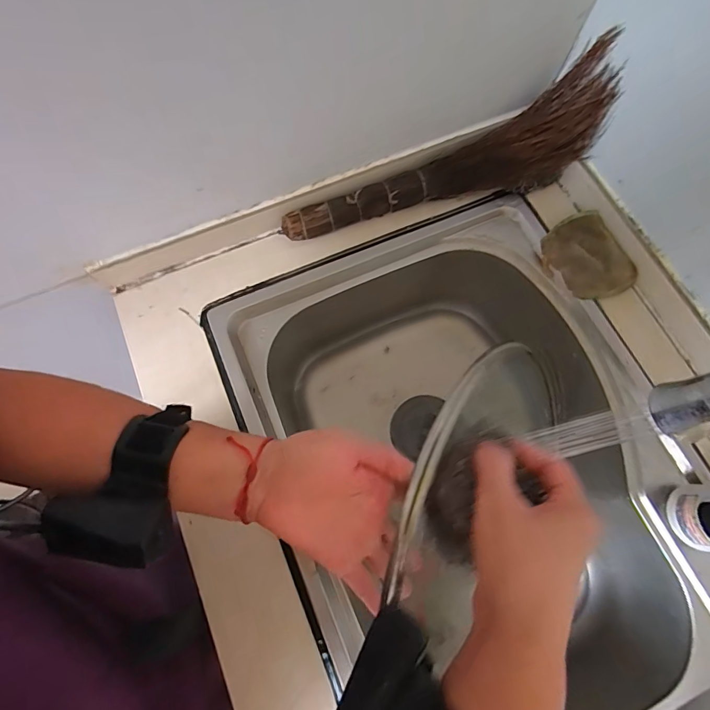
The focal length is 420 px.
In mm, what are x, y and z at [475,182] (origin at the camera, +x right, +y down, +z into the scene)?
(151, -216, 522)

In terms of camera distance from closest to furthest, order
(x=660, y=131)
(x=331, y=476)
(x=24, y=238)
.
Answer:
(x=331, y=476) < (x=24, y=238) < (x=660, y=131)

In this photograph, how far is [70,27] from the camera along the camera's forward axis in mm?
273

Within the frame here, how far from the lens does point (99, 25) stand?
10.82 inches

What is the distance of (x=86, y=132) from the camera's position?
346mm

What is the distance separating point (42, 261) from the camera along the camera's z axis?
1.404 ft

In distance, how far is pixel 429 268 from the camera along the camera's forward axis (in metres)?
0.612

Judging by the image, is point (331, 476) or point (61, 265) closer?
point (331, 476)

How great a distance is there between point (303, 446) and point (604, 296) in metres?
0.427

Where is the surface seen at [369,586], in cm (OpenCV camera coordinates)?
(1.0, 15.7, 28.2)

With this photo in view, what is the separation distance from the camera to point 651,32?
405mm

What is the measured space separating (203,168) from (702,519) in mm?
572

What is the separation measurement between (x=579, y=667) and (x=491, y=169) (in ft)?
1.923

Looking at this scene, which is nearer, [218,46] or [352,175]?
[218,46]

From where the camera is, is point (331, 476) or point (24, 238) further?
point (24, 238)

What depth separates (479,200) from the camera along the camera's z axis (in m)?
0.541

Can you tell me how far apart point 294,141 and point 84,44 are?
194 mm

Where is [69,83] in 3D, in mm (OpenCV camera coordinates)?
(-213, -202, 309)

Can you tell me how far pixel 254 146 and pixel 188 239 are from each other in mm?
130

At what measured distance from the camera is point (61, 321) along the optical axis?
484mm

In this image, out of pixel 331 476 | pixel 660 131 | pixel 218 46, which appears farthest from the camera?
pixel 660 131

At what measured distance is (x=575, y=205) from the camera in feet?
1.792

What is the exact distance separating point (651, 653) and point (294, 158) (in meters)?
0.638
